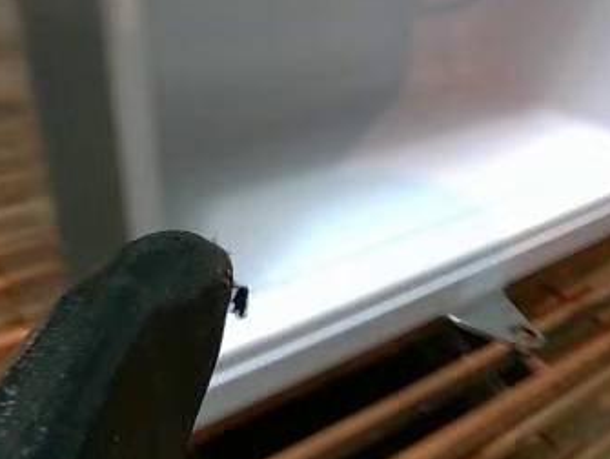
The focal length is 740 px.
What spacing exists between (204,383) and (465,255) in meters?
0.307

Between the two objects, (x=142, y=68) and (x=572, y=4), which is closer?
(x=142, y=68)

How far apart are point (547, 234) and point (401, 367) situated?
0.119 metres

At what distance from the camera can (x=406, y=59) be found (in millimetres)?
549

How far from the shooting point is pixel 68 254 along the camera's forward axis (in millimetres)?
279

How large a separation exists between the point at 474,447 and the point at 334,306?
111 millimetres

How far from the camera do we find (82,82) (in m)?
0.235

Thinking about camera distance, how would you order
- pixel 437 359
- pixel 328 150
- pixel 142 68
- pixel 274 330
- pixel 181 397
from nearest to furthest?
pixel 181 397 < pixel 142 68 < pixel 274 330 < pixel 437 359 < pixel 328 150

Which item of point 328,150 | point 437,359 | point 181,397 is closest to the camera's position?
point 181,397

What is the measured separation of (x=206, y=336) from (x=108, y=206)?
0.553 feet

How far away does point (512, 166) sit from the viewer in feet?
1.546

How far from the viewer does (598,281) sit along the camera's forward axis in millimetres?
441

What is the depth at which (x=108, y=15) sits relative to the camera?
0.219 metres

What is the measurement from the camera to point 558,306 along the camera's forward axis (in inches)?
16.62

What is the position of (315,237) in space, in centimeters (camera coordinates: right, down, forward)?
(0.6, 0.4, 39.8)

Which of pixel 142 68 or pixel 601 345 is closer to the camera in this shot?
pixel 142 68

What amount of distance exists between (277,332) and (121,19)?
162 millimetres

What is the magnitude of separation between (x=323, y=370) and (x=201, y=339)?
11.02 inches

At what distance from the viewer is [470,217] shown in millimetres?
420

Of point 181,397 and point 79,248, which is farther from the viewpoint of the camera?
point 79,248

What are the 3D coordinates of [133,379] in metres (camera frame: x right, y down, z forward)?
(-0.016, 0.014, 0.072)

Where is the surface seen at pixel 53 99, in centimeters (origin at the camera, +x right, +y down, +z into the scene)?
(-8.0, -4.2, 24.6)

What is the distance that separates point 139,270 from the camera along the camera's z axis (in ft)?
0.268
